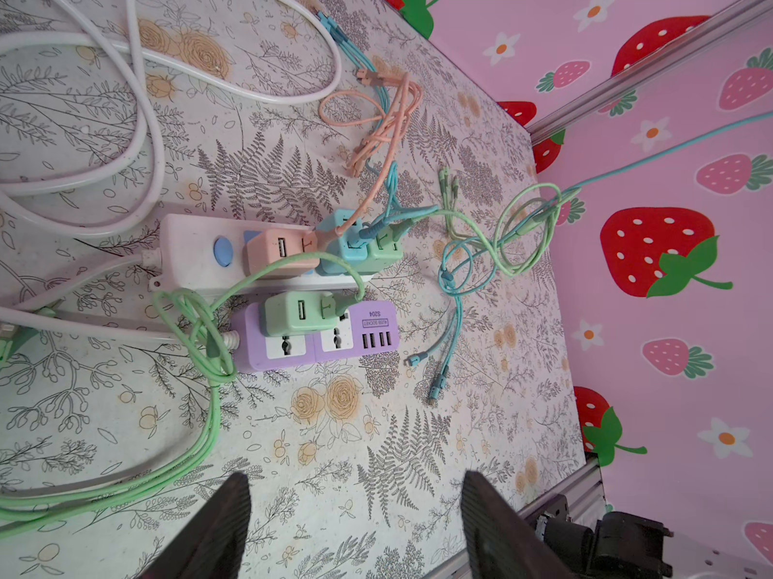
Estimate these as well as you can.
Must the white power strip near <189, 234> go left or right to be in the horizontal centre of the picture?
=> right
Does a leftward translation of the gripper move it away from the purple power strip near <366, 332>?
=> yes
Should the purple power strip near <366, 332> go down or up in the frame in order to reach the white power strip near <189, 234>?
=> up
